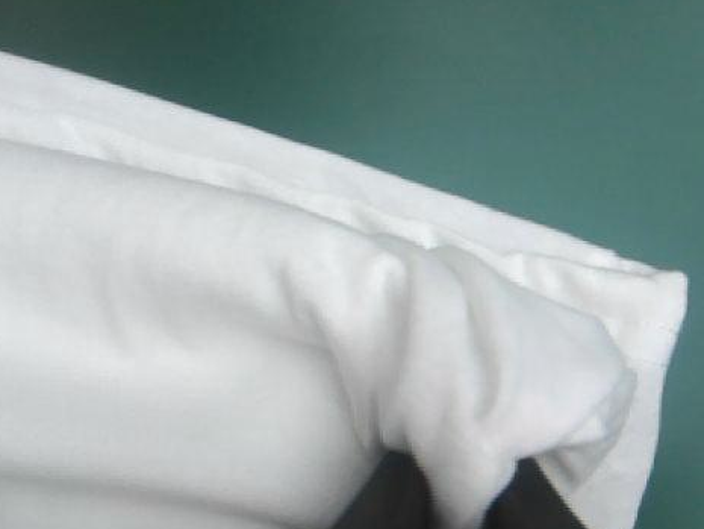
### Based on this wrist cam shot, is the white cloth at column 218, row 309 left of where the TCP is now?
yes

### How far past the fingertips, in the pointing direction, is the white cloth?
~0.022 metres

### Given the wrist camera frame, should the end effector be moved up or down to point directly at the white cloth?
up

